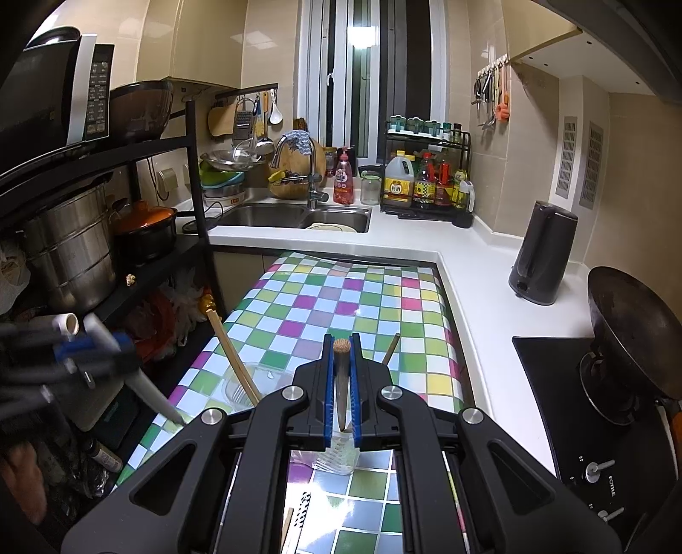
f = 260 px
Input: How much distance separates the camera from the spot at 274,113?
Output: 112.9 centimetres
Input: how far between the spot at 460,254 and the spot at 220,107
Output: 142.0 centimetres
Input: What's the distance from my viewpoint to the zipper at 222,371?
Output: not found
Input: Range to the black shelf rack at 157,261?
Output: 69.7 centimetres
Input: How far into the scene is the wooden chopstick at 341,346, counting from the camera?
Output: 11.1 centimetres
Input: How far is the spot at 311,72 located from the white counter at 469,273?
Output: 131.4 centimetres
